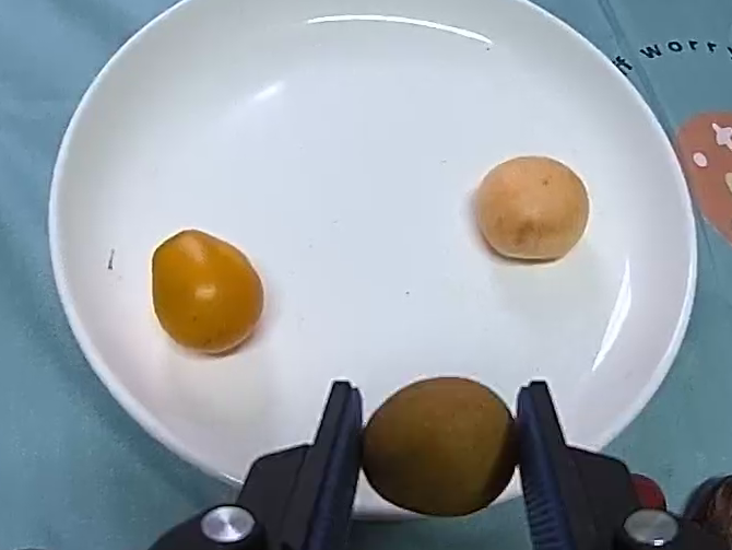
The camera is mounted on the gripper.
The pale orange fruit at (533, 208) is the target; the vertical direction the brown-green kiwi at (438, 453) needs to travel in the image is up.
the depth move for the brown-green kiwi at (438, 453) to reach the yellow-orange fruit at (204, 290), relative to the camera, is farther
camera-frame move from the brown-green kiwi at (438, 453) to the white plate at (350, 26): 0.04 m left, 0.13 m up and 0.20 m forward
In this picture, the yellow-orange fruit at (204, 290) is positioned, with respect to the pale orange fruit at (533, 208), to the left.
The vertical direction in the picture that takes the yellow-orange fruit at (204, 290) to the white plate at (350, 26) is up.
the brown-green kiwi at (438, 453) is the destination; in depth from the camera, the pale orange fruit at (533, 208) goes closer
